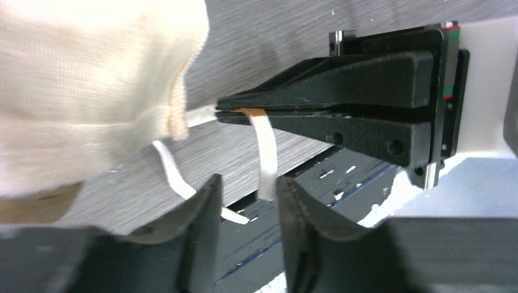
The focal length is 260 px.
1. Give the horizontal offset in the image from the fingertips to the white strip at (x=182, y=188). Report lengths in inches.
Left by 2.6 in.
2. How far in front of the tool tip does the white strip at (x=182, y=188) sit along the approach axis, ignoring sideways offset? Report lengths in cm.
4.2 cm.
